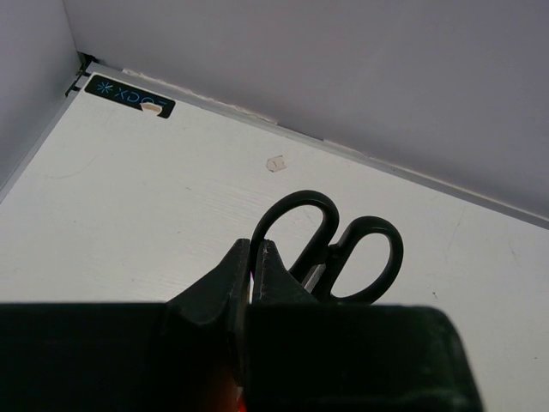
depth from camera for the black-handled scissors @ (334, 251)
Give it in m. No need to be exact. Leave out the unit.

0.14

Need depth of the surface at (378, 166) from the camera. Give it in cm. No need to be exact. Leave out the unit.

52

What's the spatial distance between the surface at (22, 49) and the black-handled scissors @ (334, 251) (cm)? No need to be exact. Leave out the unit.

42

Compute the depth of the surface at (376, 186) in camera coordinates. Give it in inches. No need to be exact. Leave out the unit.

19

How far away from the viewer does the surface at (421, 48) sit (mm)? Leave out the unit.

372

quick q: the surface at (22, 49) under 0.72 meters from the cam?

Yes

